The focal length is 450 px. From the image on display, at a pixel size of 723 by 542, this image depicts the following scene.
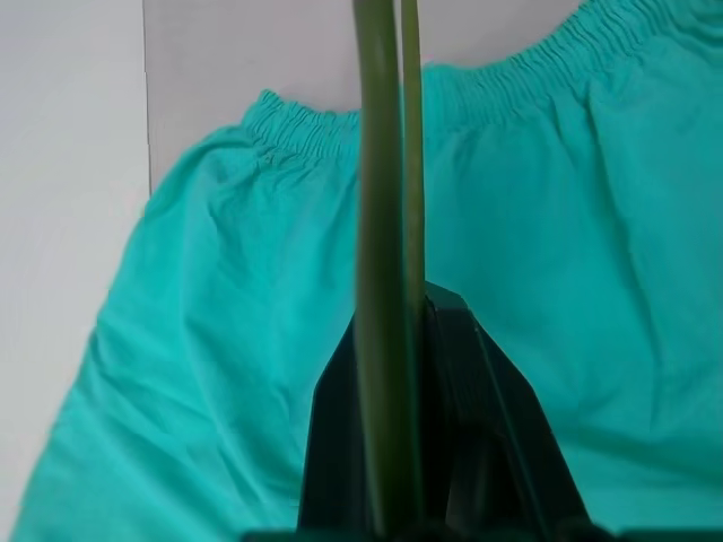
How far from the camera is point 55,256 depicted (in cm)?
27.8

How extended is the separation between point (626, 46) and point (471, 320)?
6.54 inches

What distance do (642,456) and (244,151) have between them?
0.696 ft

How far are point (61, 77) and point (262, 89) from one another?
174 mm

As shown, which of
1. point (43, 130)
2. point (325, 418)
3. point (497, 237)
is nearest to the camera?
point (325, 418)

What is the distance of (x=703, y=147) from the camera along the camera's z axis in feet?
0.551

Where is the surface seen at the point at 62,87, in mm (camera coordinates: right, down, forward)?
(-211, -134, 312)

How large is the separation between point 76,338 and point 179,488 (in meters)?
0.115

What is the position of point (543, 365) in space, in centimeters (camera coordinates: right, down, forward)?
(7.1, 3.5, 17.0)

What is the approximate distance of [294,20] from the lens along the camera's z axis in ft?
0.845

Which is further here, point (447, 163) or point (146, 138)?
point (146, 138)

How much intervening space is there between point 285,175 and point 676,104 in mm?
167

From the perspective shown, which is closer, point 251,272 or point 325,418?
point 325,418

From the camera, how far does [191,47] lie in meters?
0.280

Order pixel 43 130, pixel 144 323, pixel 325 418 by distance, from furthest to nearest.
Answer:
pixel 43 130 → pixel 144 323 → pixel 325 418

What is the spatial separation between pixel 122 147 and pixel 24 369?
0.149 m

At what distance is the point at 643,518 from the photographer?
0.485ft

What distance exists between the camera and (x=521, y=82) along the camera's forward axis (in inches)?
7.30

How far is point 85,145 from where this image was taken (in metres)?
0.292

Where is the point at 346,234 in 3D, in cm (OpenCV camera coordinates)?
(-0.6, -1.8, 19.9)

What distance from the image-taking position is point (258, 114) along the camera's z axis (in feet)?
0.749

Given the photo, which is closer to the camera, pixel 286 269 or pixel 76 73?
pixel 286 269

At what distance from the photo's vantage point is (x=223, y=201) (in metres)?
0.216
